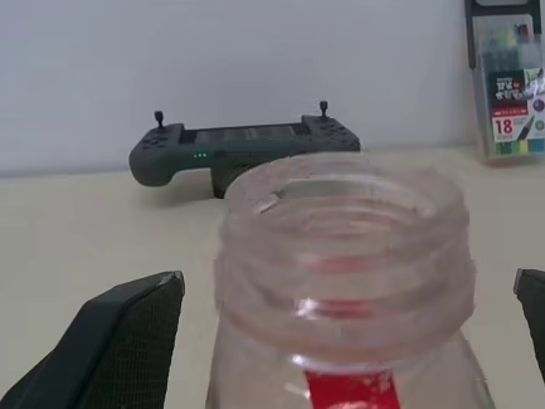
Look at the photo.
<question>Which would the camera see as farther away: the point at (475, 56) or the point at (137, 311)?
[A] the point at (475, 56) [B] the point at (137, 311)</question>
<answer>A</answer>
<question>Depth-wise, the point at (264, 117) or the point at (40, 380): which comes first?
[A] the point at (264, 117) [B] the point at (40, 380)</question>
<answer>B</answer>
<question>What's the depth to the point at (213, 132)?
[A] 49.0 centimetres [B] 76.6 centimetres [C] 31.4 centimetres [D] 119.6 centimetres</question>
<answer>A</answer>
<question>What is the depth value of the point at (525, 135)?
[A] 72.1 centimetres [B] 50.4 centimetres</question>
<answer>B</answer>
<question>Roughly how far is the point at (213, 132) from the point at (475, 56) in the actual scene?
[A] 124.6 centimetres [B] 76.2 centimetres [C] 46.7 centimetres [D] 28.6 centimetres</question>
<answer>D</answer>
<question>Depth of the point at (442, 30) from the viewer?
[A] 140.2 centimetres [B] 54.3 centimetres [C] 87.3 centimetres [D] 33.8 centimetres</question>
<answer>B</answer>
